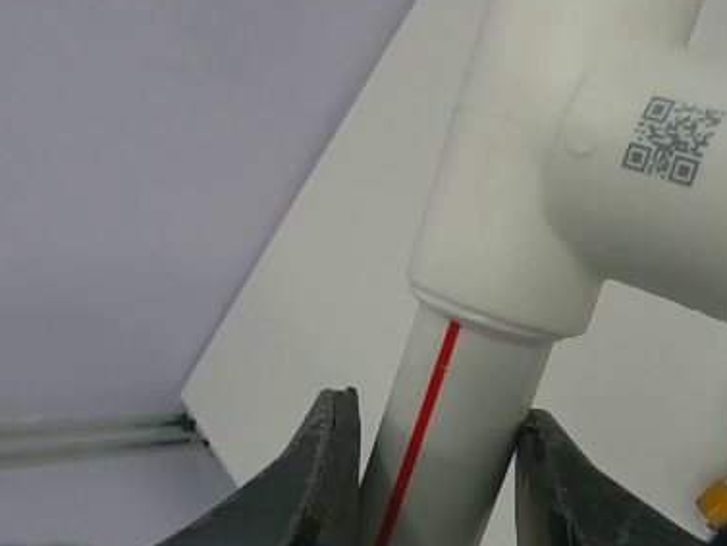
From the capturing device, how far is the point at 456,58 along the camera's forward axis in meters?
0.623

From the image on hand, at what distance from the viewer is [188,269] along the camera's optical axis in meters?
0.719

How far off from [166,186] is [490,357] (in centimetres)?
55.7

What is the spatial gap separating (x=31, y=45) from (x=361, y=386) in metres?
0.347

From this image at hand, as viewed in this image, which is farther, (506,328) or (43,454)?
(43,454)

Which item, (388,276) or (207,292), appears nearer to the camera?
(388,276)

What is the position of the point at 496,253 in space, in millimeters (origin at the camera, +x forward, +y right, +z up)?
(117, 21, 3)

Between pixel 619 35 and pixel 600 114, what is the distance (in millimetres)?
14

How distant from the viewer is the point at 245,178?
2.256 ft

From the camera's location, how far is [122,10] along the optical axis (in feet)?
1.747

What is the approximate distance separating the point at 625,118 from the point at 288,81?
0.567m

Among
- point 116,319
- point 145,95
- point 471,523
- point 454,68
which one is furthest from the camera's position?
point 116,319

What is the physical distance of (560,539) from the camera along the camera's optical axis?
0.077m

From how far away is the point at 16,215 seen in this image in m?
0.585

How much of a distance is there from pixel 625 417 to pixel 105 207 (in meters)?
0.426

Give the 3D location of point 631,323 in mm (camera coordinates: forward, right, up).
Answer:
(499, 183, -34)

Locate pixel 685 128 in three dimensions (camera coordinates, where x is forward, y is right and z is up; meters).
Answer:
(0.099, 0.044, 0.020)

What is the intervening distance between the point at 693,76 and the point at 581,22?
19mm

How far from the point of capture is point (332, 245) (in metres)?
0.695

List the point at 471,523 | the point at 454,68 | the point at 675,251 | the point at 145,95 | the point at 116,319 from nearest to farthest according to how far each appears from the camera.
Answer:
the point at 675,251
the point at 471,523
the point at 145,95
the point at 454,68
the point at 116,319

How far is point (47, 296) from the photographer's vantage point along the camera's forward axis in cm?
64.8

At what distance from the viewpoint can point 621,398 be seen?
0.499m

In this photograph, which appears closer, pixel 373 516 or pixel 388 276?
pixel 373 516
